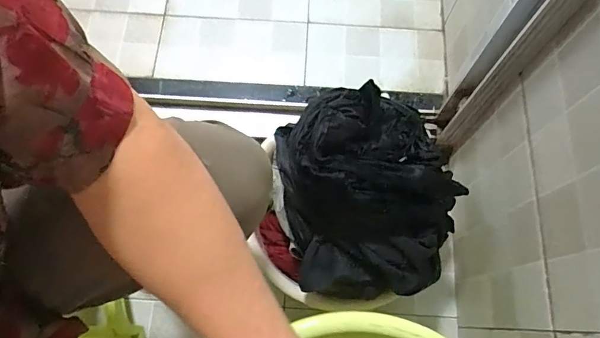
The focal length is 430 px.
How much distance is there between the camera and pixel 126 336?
2.253 ft

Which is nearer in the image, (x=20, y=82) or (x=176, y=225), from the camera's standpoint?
(x=20, y=82)

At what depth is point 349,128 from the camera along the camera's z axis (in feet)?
1.715

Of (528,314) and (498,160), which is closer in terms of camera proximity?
(528,314)

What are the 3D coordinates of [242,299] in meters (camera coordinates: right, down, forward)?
(-0.037, 0.083, 0.274)

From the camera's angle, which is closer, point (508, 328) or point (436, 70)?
point (508, 328)

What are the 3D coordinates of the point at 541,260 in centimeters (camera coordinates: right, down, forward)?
(27.6, 10.5, 49.5)

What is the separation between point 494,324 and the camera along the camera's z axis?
0.604 metres

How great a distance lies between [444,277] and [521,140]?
11.56 inches

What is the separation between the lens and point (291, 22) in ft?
2.940

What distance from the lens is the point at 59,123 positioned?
23.4 cm

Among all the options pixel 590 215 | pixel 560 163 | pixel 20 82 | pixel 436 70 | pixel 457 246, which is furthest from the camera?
pixel 436 70

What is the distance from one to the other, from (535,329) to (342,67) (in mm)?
565

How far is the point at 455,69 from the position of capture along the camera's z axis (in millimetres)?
850

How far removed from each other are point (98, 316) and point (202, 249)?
0.440m

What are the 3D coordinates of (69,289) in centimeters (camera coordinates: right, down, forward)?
(-20.6, 10.8, 38.7)

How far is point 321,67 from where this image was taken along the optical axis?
86.6 centimetres

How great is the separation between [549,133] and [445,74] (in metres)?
0.396

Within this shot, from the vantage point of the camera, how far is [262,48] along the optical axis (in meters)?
0.879

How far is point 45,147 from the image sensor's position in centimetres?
23.5

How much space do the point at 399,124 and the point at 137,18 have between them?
0.610 metres

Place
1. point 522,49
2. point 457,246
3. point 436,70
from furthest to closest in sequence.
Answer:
point 436,70 > point 457,246 > point 522,49

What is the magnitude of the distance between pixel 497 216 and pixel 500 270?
84 mm
